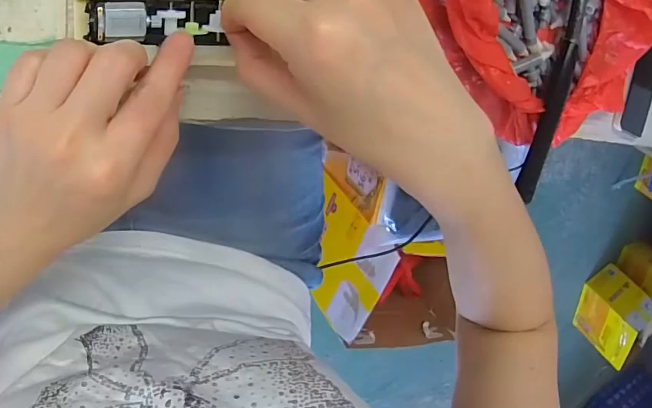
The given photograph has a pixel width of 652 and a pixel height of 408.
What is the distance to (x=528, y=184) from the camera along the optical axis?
0.371m

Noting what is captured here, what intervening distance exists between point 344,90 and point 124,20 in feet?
0.353

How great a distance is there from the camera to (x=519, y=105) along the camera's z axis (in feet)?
1.073

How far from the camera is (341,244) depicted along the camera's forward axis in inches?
36.27

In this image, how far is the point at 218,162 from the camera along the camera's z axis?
355mm

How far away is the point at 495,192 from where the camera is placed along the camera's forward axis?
228mm

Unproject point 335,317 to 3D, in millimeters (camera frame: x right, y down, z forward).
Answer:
(24, 215, 896)

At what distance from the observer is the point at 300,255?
0.435 meters

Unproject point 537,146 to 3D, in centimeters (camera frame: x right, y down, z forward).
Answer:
(17.8, -4.2, 36.1)

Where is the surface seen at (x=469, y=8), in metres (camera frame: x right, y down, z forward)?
(0.093, -0.111, 0.258)

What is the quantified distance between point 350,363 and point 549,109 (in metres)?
1.414

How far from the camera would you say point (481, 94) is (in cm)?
32.0

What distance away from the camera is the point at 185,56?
0.202 meters

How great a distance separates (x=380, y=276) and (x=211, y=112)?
0.603m

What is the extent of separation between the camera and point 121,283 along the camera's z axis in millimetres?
307
